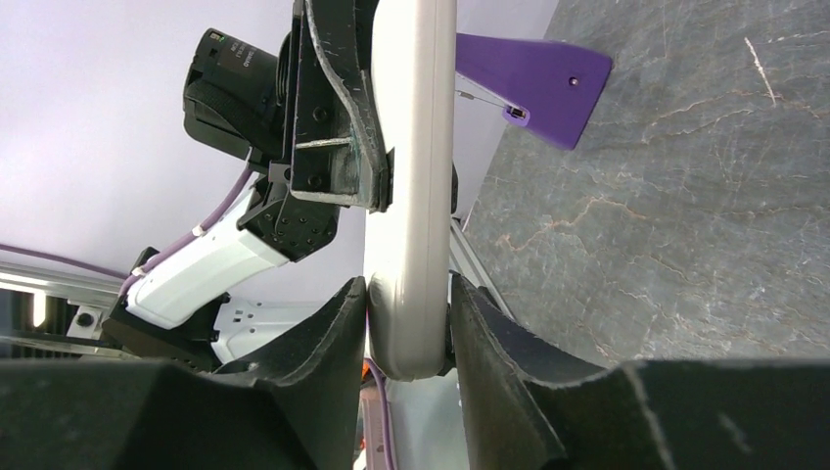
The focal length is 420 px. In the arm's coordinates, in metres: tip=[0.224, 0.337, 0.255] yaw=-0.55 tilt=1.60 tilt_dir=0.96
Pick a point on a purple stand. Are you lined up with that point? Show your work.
Purple stand: at (545, 75)
Where the gripper would land, going straight down: right of the picture
Offset right in the picture ~ -0.027 m
Offset up in the picture ~ 0.348 m
Picture right, in the arm's axes = (cos(yaw), sin(yaw)) = (cos(-0.55), sin(-0.55)) = (0.853, -0.523)
Picture up, in the arm's axes = (-sin(yaw), cos(yaw)) = (0.523, 0.853)
Move = offset right * picture right + offset up * picture up = -0.027 * (0.853, -0.523) + 0.348 * (0.523, 0.853) = (0.159, 0.311) m
Target = tip + move = (0.224, 0.337) + (0.159, 0.311) = (0.383, 0.648) m
Length of the move = sqrt(0.159**2 + 0.311**2) = 0.349 m
Lined up (within 0.02 m)? 0.349 >= 0.02, so no
